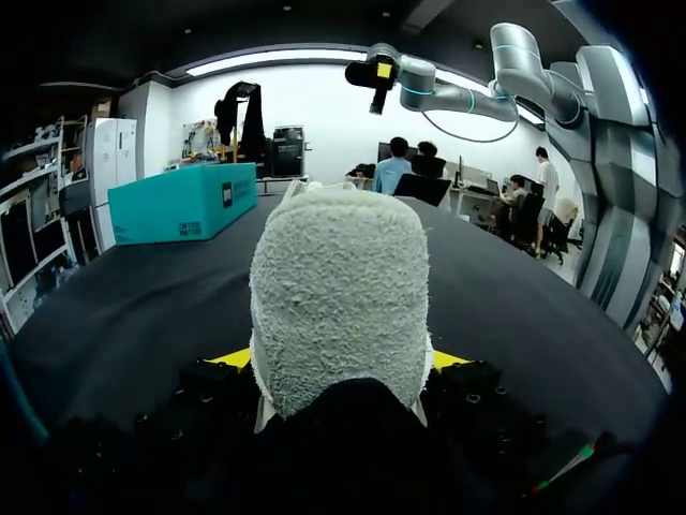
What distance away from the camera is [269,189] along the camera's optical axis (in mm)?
2965

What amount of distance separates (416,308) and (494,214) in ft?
12.16

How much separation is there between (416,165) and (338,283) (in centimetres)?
170.5

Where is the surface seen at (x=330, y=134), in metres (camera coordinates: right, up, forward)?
(-0.144, 1.727, 2.705)

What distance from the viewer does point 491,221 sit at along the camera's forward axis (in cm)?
298.8

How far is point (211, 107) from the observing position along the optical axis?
2.36 m

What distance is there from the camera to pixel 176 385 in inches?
4.23

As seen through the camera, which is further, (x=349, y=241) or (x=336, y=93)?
(x=336, y=93)

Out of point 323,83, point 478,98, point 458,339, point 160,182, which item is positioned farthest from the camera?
point 323,83

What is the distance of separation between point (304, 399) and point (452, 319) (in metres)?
0.18

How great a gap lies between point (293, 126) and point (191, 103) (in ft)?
6.00

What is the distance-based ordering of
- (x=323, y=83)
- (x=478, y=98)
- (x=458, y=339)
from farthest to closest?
(x=323, y=83) > (x=478, y=98) > (x=458, y=339)

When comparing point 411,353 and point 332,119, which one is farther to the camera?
point 332,119

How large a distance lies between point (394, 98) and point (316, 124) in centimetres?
122.4

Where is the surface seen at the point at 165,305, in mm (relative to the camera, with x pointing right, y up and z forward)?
(-186, -45, 184)

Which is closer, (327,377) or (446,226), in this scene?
(327,377)

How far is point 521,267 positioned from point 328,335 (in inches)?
16.30

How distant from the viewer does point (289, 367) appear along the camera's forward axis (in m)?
0.07

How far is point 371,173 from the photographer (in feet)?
8.50

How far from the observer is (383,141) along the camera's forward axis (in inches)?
110.18

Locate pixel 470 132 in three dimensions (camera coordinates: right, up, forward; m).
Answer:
(2.093, 2.123, 2.802)

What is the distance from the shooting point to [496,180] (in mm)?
3110

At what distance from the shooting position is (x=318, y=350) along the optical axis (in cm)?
6.7
